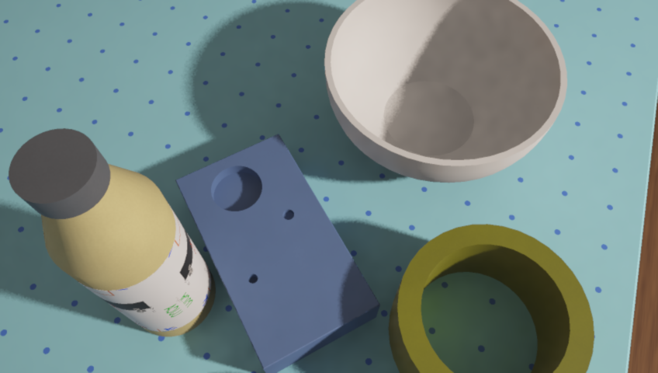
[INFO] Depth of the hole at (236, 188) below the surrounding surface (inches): 0.3 inches
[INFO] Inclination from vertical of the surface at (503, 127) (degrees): 50 degrees
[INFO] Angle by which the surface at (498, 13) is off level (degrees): 84 degrees
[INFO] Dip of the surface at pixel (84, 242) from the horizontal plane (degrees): 69 degrees
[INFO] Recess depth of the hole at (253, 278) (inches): 0.2 inches
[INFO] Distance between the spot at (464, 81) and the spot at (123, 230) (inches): 10.8 inches
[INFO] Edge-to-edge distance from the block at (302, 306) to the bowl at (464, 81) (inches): 1.4 inches
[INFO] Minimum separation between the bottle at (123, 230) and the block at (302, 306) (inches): 0.2 inches
